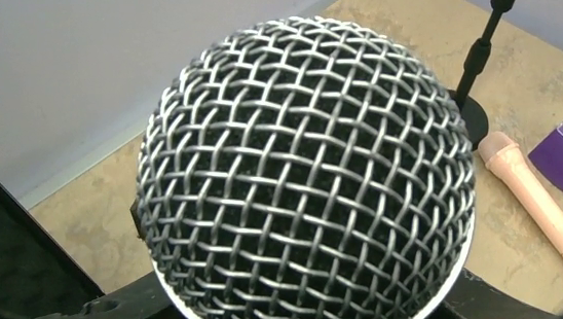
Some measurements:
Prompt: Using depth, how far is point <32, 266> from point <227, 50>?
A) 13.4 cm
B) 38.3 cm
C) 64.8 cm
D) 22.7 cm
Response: B) 38.3 cm

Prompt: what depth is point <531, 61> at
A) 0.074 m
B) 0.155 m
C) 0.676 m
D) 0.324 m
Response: C) 0.676 m

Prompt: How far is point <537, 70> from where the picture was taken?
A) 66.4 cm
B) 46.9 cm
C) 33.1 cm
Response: A) 66.4 cm

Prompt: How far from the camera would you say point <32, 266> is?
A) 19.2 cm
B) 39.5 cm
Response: B) 39.5 cm

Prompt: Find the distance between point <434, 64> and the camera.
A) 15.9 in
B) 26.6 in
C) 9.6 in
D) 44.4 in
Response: B) 26.6 in

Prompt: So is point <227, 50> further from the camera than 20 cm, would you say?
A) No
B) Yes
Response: A) No

